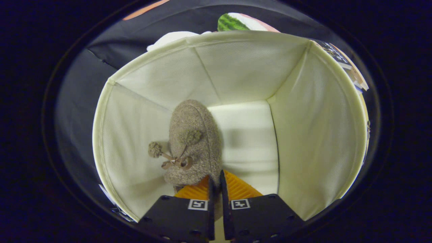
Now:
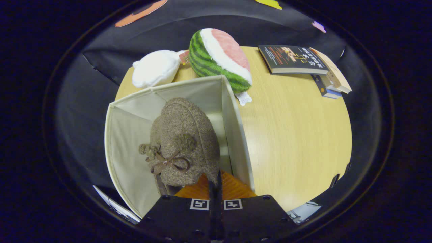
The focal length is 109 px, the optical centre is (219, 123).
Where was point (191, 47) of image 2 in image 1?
[223, 25]
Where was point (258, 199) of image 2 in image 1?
on the gripper
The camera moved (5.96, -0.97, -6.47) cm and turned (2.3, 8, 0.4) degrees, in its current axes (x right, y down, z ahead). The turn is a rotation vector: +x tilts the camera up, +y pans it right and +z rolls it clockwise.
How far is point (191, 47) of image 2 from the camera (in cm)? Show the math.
Match in image 1: (223, 25)
Lens distortion: too large to triangulate
Estimated depth ≈ 20.7 cm
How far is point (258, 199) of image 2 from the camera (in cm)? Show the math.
Match in image 1: it moves with the camera, so can't triangulate
Estimated depth ≈ 5.7 cm
